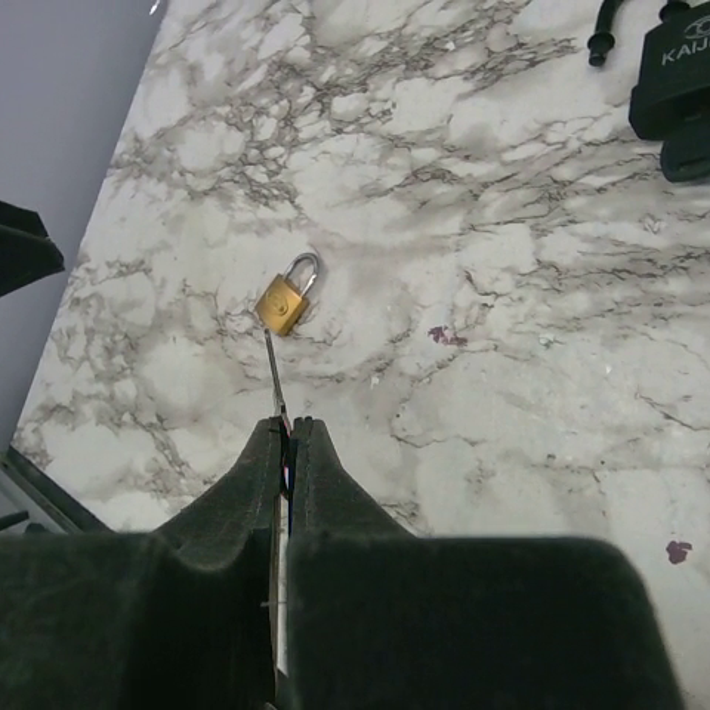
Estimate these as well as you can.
Along the viewing direction, how far away is the brass padlock at 281,303?

approximately 39.6 centimeters

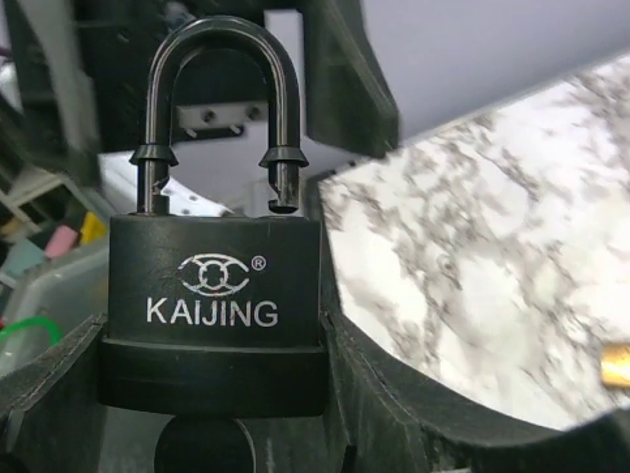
Along the viewing direction, how far away is the padlock at 213,332?

approximately 12.0 centimeters

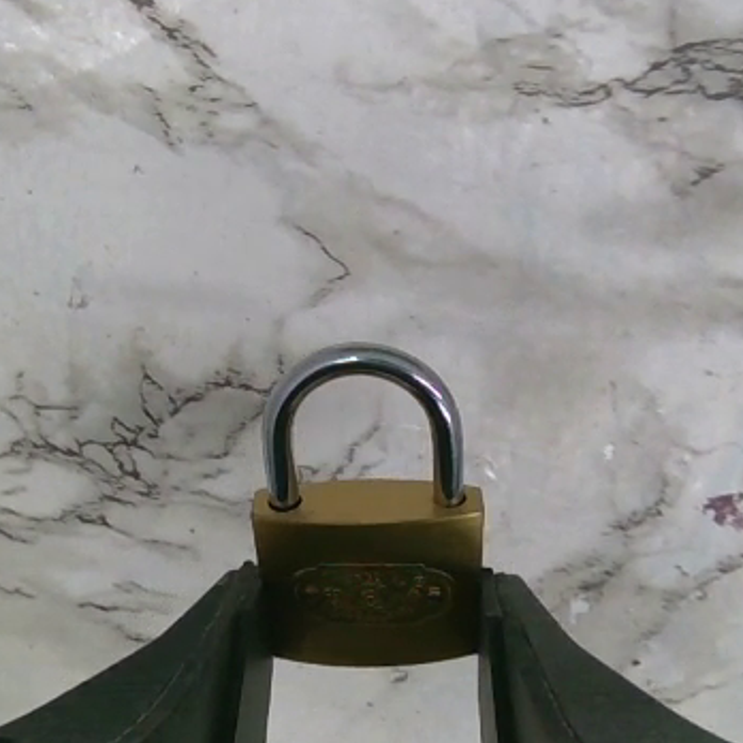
Along the viewing direction, how far away is the brass padlock at 372,562?

approximately 13.6 centimeters

